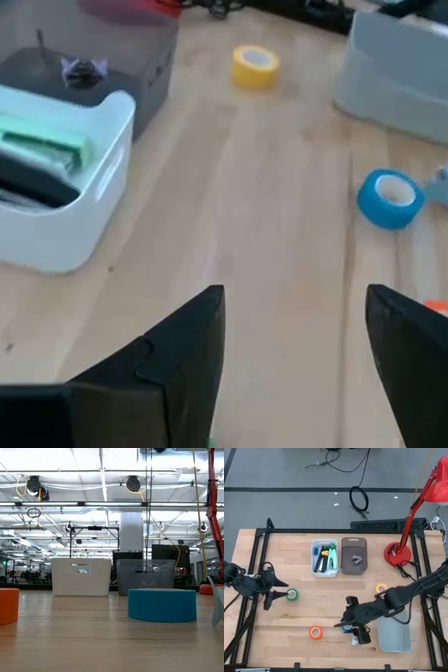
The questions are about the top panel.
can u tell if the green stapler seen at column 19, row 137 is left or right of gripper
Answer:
left
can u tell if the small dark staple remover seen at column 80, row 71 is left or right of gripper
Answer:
left
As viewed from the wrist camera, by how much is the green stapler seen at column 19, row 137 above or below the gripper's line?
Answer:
1.2 cm up
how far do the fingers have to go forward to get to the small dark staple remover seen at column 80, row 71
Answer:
approx. 37.0 cm
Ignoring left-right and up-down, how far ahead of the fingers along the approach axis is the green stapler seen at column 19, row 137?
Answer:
approx. 24.9 cm
